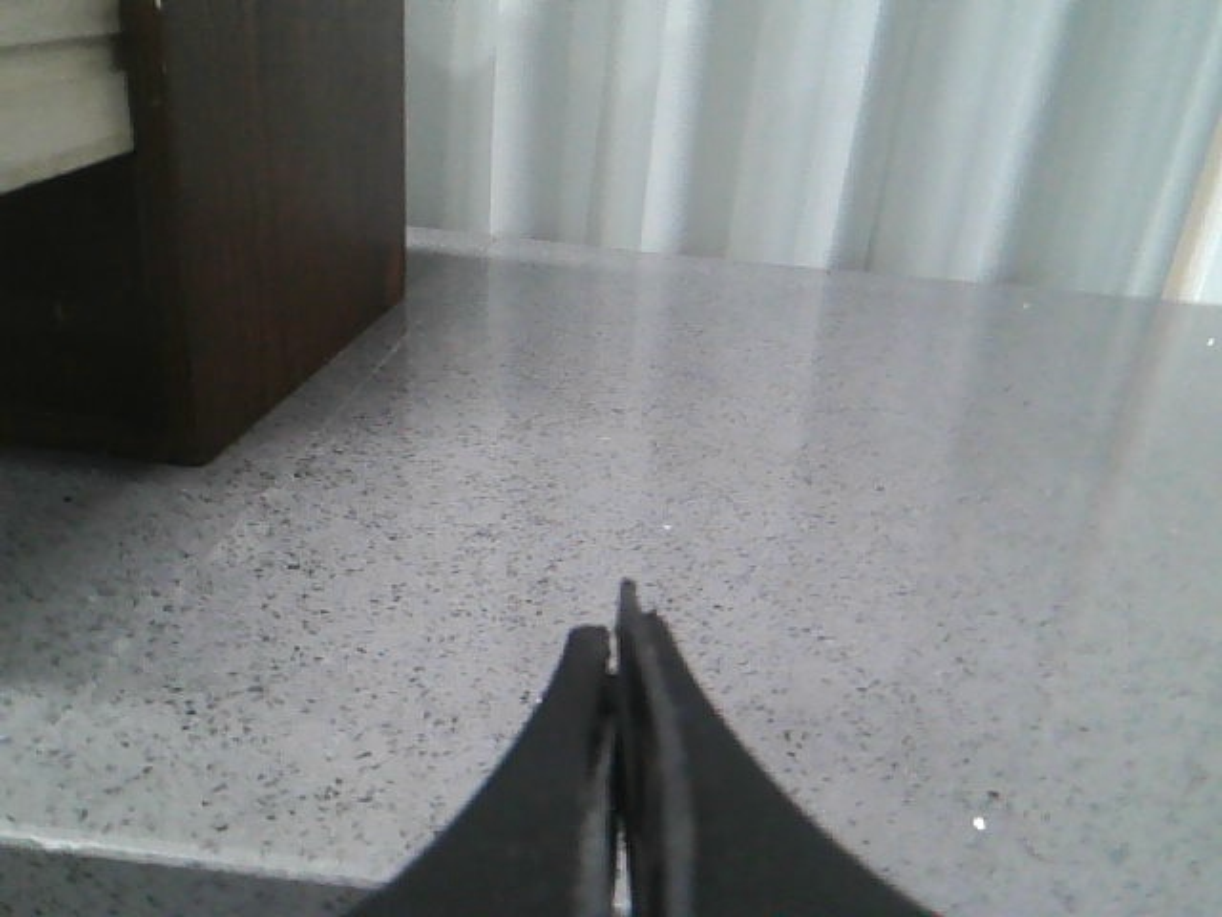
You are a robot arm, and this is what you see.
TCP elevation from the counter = 3.6 inches.
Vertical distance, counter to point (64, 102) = 5.2 inches.
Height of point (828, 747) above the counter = 0.0 inches.
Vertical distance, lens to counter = 6.6 inches.
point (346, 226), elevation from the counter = 2.5 inches.
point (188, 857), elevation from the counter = 0.0 inches.
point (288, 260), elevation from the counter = 2.4 inches.
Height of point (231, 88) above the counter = 5.3 inches.
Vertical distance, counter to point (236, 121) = 4.8 inches.
